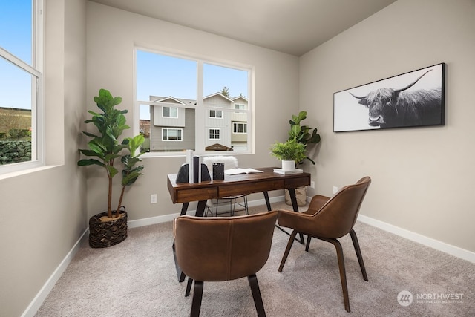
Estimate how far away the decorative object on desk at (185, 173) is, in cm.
167.8
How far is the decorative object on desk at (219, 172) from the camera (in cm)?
180.1
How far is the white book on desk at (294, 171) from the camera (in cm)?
217.6
